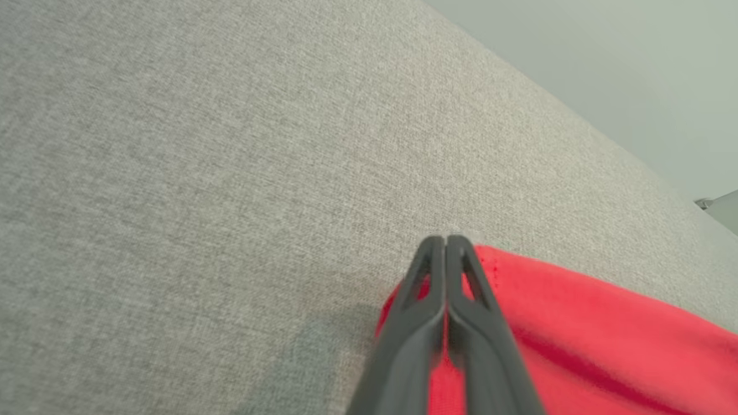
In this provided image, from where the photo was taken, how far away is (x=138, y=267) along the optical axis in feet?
0.421

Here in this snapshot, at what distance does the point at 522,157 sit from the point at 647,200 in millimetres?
171

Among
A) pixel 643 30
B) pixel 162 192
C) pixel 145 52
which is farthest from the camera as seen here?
pixel 643 30

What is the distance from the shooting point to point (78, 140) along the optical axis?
5.40 inches

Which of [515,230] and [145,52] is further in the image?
[515,230]

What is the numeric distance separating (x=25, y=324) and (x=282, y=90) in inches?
4.58

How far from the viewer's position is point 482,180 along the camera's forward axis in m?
0.216

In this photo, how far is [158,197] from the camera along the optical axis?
5.49 inches

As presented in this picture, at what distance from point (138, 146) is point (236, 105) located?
0.039 metres

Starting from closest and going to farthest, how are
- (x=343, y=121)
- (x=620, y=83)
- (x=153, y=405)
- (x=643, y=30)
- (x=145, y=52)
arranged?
(x=153, y=405), (x=145, y=52), (x=343, y=121), (x=643, y=30), (x=620, y=83)

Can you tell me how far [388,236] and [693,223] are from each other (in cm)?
37.1

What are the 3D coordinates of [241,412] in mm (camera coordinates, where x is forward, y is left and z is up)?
(122, 37, -60)

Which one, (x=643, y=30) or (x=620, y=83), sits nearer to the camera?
(x=643, y=30)

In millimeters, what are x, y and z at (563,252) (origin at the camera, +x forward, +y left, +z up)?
(220, -112, -25)

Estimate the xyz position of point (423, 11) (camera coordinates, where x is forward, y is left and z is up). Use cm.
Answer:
(27.7, -3.8, 13.3)

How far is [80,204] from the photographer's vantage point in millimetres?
130

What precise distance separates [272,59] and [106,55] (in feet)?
0.196

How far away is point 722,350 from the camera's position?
0.226 meters

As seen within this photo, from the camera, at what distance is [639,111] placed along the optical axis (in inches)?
26.05

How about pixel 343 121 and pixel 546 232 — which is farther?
pixel 546 232

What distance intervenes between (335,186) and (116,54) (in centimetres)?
8.7

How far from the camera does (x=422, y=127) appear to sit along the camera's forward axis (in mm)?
213

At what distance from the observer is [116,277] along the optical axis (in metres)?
0.125
